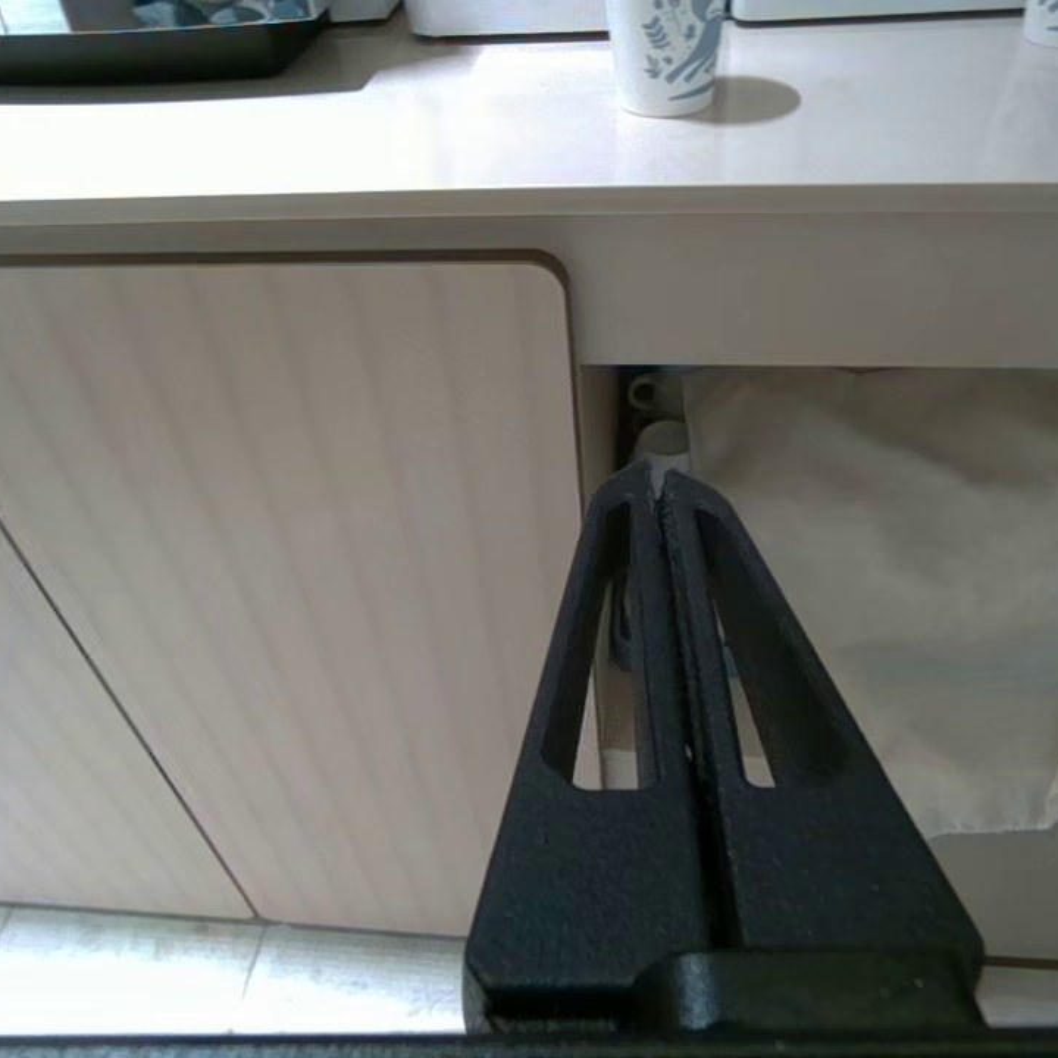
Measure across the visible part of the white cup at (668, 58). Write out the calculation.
Real size ≈ 5.4 cm
Edge pixels: (613, 58), (716, 58)
Size in the image = 716 - 613 = 103 px
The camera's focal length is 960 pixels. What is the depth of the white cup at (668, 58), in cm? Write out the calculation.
Distance = focal length * real size / size in the image = 960 * 5.4 / 103 = 50.3 cm
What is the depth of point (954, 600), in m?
0.76
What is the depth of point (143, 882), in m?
1.05
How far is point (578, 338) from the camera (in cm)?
53.1
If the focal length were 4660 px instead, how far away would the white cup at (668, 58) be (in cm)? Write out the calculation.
Distance = focal length * real size / size in the image = 4660 * 5.4 / 103 = 244.3 cm
